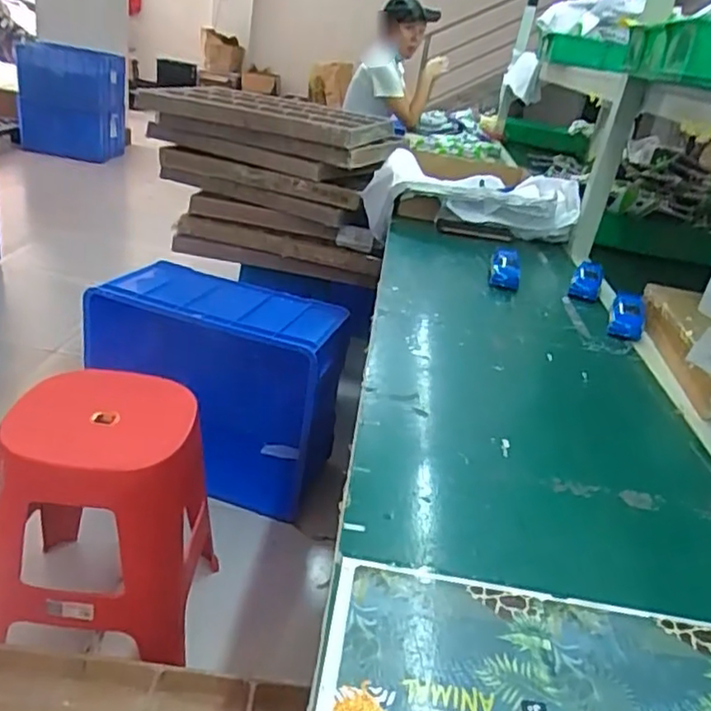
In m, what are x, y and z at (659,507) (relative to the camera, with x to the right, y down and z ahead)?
(0.294, 0.147, 0.624)

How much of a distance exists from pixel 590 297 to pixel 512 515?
0.662m

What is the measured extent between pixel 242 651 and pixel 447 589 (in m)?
1.136

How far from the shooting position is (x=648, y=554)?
55.2cm

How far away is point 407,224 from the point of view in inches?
58.13

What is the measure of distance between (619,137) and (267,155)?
1046mm

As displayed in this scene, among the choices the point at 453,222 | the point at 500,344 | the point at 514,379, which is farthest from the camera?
the point at 453,222

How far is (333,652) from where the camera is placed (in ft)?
1.409

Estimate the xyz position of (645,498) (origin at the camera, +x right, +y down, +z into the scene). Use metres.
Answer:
(0.284, 0.140, 0.630)

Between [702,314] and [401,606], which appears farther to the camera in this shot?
[702,314]

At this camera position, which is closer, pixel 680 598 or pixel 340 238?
pixel 680 598

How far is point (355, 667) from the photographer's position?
42.2 centimetres

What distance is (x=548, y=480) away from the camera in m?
0.635

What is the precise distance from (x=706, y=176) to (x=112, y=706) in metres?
1.564

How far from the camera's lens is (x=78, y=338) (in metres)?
2.337

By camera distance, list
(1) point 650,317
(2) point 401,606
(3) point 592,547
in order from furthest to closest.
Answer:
1. (1) point 650,317
2. (3) point 592,547
3. (2) point 401,606

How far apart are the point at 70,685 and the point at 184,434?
0.409 m

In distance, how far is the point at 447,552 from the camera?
529 millimetres

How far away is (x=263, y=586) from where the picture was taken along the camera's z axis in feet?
5.021

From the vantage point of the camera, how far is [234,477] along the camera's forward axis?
6.603 feet

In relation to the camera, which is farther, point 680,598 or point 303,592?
point 303,592

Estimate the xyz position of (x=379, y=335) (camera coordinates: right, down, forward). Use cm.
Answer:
(3.3, -2.8, 90.5)

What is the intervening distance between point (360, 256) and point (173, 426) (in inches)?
34.69
